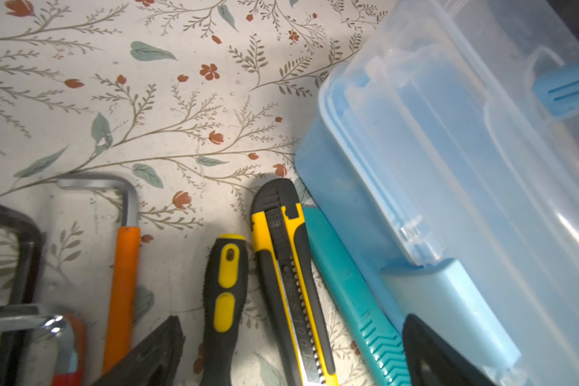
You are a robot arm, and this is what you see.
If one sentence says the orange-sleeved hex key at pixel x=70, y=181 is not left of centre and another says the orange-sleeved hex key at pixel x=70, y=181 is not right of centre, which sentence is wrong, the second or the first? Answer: The first.
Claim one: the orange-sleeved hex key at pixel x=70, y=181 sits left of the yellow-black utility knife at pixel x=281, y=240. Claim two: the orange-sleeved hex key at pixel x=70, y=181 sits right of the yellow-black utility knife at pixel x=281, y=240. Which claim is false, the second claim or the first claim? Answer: The second claim.
